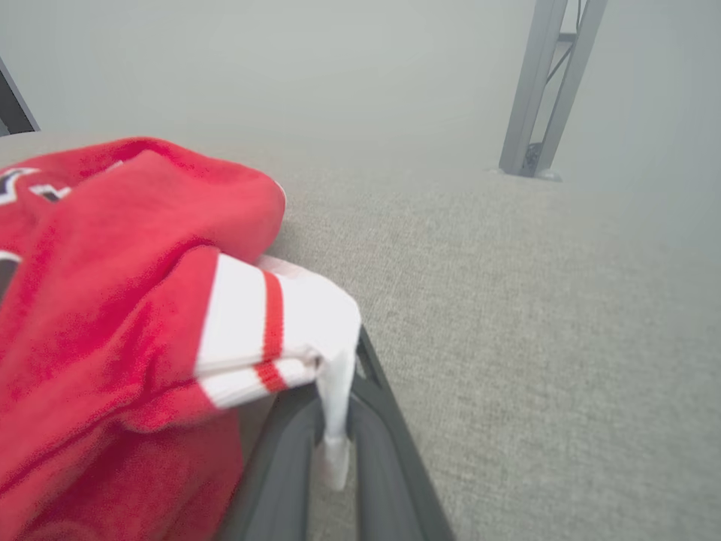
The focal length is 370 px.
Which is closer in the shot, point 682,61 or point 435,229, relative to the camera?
point 435,229

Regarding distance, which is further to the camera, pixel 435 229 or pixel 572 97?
pixel 572 97

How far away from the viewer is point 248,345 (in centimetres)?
6.8

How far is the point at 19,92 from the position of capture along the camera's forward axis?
29.50 inches

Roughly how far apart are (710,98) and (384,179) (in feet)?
1.46

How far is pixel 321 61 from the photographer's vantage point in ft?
1.82

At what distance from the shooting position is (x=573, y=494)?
11.0 cm

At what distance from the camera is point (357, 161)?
0.31 metres

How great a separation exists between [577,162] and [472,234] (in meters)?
0.43

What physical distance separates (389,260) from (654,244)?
14.7 cm

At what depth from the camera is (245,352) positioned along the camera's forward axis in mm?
67

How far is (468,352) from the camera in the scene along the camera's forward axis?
0.15 metres

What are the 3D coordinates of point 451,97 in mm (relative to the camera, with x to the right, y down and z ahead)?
(124, -237, 539)

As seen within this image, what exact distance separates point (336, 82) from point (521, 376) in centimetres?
54.1

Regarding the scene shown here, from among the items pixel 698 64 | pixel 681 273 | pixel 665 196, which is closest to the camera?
pixel 681 273

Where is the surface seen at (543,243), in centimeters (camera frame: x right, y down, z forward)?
(9.9, -1.4, 21.2)

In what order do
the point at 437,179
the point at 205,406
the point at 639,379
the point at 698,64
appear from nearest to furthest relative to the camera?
the point at 205,406
the point at 639,379
the point at 437,179
the point at 698,64

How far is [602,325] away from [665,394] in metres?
0.04

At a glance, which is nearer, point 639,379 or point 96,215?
point 96,215

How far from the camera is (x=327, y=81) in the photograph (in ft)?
1.88

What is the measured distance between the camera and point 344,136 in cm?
61.7

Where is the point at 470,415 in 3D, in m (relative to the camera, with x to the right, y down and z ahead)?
(0.038, 0.051, 0.129)

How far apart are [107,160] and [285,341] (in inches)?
4.73
